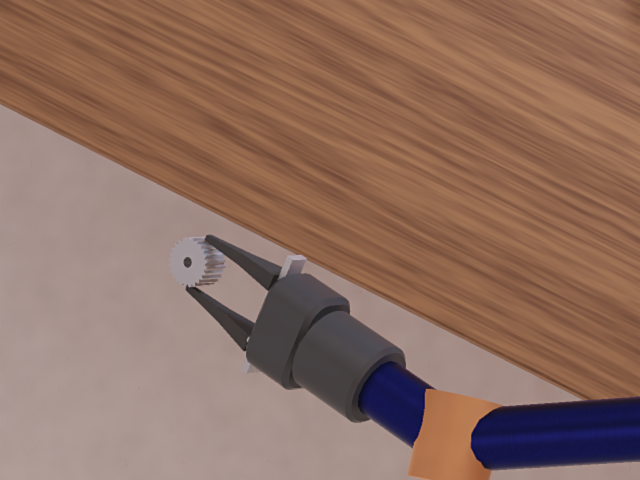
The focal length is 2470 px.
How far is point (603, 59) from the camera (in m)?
1.993
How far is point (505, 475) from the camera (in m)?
2.600
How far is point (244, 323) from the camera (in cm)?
171.6
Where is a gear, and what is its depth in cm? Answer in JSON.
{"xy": [196, 262], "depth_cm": 172.8}
